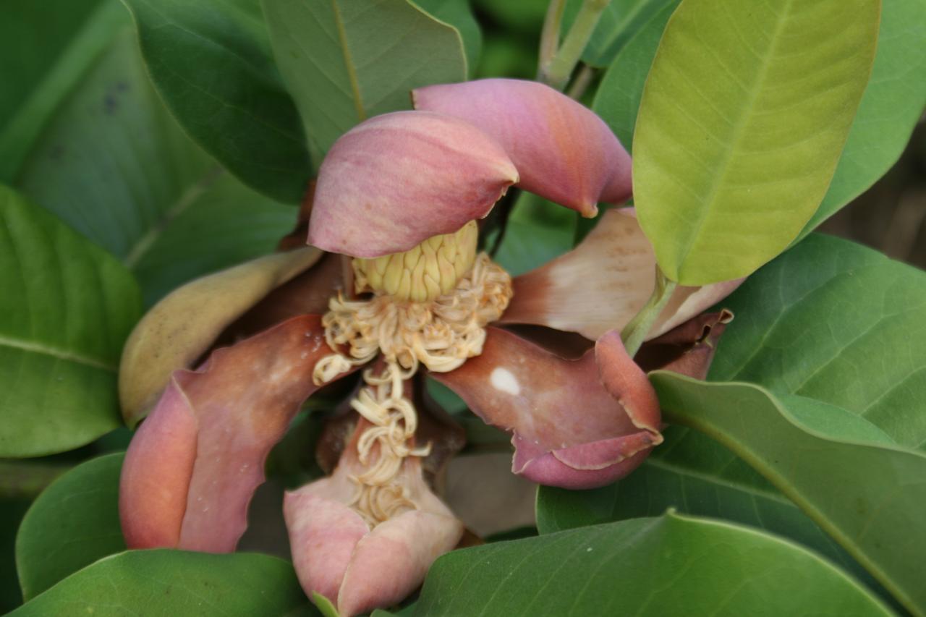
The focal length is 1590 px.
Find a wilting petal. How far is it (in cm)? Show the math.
Location: (604, 284)
Edges: (515, 292), (741, 279)
Apparent size = sqrt((741 - 515)**2 + (292 - 279)**2) = 226 px
Real size ~ 4.0 cm
Distance from the camera = focal length * real size / apparent size = 1590 * 4.0 / 226 = 28.1 cm
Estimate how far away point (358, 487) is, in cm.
26.6
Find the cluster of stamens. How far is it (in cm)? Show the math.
Location: (402, 358)
Edges: (352, 505), (474, 235)
Apparent size = sqrt((474 - 352)**2 + (505 - 235)**2) = 296 px
Real size ~ 5.1 cm
Distance from the camera = focal length * real size / apparent size = 1590 * 5.1 / 296 = 27.4 cm
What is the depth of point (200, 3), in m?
0.30
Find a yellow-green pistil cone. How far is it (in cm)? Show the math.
Location: (420, 267)
Edges: (357, 287), (475, 249)
Apparent size = sqrt((475 - 357)**2 + (287 - 249)**2) = 124 px
Real size ~ 2.1 cm
Distance from the camera = focal length * real size / apparent size = 1590 * 2.1 / 124 = 26.9 cm
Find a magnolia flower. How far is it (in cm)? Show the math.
Location: (406, 335)
Edges: (124, 520), (629, 191)
Apparent size = sqrt((629 - 124)**2 + (520 - 191)**2) = 603 px
Real size ~ 9.9 cm
Distance from the camera = focal length * real size / apparent size = 1590 * 9.9 / 603 = 26.1 cm
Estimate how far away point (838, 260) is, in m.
0.28
